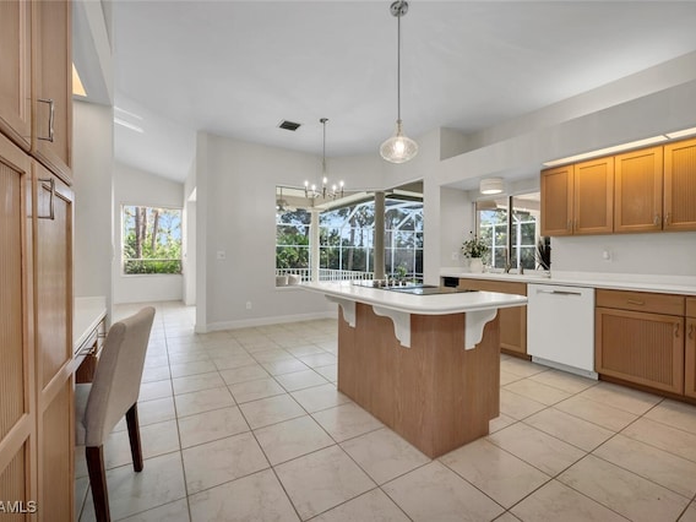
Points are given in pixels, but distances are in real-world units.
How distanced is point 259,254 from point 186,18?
3.27 m

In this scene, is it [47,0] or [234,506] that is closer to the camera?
[47,0]

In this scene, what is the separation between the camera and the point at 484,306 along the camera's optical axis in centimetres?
173

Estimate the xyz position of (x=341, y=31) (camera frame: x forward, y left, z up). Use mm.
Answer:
(2673, 56, 1876)

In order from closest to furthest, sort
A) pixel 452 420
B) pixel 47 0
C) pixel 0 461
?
pixel 0 461, pixel 47 0, pixel 452 420

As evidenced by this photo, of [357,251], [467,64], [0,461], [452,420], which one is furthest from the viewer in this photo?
[357,251]

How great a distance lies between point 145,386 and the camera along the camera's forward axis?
290cm

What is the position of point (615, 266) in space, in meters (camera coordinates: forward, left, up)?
(3.33, -2.69, -0.05)

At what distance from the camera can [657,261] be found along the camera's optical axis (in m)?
3.06

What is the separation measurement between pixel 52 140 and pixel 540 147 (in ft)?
12.8

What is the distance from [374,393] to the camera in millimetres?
2374

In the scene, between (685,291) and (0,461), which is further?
(685,291)

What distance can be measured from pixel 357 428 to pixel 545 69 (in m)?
3.61

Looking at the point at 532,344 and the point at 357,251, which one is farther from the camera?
the point at 357,251

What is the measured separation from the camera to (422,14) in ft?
8.13

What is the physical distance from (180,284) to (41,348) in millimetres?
7920

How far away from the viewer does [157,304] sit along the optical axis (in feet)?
24.4

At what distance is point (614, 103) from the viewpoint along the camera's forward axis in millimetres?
3310

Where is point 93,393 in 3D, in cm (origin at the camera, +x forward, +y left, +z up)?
(134, 105, -55)

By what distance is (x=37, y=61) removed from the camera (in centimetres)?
89

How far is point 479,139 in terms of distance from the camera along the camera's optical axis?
15.5 ft

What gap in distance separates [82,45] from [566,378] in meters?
4.46

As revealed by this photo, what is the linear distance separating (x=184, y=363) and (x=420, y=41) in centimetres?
387
